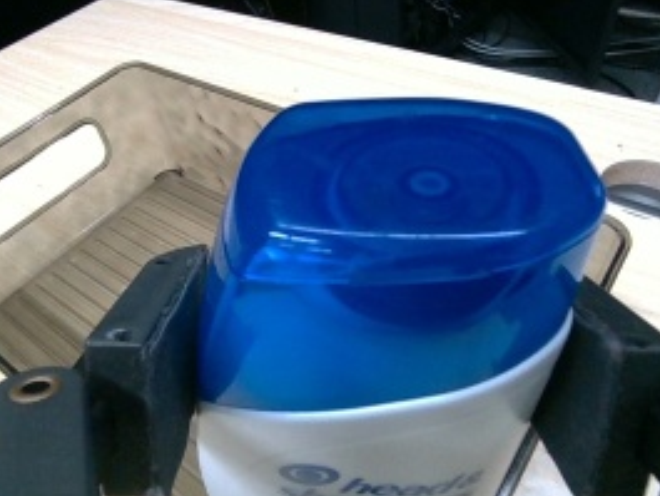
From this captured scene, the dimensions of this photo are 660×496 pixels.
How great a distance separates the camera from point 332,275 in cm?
6.6

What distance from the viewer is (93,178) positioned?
30.1 cm

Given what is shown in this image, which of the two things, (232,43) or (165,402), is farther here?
(232,43)

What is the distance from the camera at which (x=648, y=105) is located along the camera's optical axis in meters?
0.35

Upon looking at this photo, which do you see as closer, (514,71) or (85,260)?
(85,260)

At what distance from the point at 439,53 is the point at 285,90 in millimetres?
1285

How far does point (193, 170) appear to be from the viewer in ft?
1.09

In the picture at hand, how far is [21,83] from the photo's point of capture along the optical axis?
0.44 m

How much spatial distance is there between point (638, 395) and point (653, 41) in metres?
1.91

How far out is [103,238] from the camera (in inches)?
12.12

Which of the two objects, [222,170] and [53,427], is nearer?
[53,427]

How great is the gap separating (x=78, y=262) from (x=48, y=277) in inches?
0.69

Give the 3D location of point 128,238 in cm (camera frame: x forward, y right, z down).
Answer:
(30.6, -11.6, -0.6)

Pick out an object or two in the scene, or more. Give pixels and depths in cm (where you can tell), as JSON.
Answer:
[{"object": "smoky see-through bin", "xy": [41, 228]}, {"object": "shampoo bottle", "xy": [389, 320], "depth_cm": 6.7}]

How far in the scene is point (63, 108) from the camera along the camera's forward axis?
26.8 cm

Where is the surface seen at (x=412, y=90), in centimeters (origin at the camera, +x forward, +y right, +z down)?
(38.3, 5.7, -11.0)

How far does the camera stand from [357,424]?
0.07 metres

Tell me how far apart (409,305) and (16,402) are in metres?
0.05
